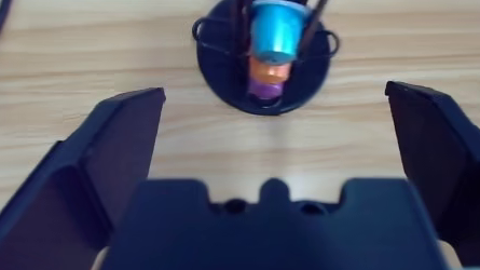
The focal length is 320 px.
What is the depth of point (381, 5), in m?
0.294
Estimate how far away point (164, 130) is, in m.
0.244
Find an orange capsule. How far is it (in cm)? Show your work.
Position in the image: (265, 73)
Opposite edges: (249, 68), (288, 75)
Span in pixels = sqrt((288 - 249)**2 + (75 - 68)**2) = 40 px
Physical span ~ 2.5 cm
Distance from the camera = focal length * physical span / span in pixels = 320 * 2.5 / 40 = 20.0 cm
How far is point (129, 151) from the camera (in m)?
0.095
